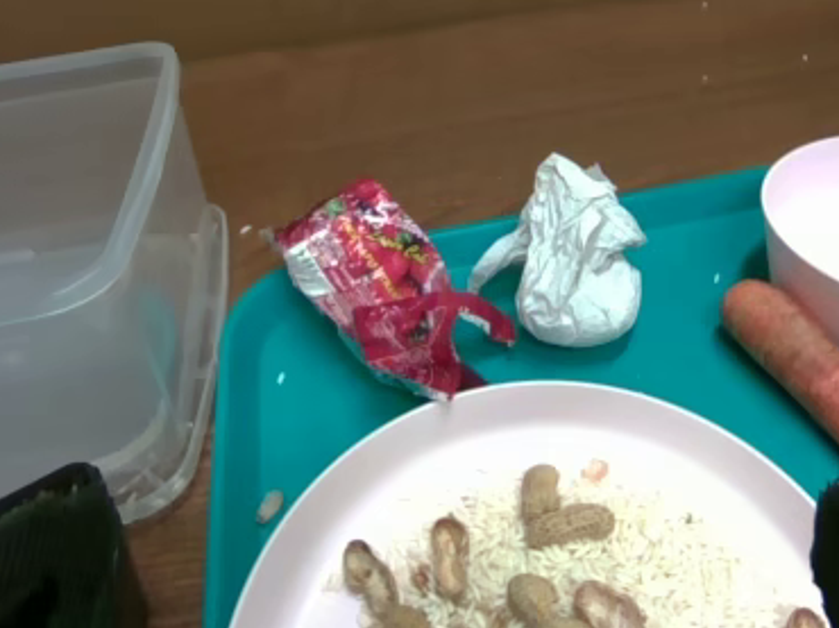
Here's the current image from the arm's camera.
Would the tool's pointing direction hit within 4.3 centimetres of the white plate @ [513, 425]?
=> No.
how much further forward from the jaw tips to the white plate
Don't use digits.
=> Fourteen centimetres.
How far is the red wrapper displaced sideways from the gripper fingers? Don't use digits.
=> Left by five centimetres.
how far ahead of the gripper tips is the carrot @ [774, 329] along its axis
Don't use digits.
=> Sixteen centimetres.
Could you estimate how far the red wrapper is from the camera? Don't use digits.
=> Thirty-two centimetres.
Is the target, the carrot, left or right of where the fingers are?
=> Right.
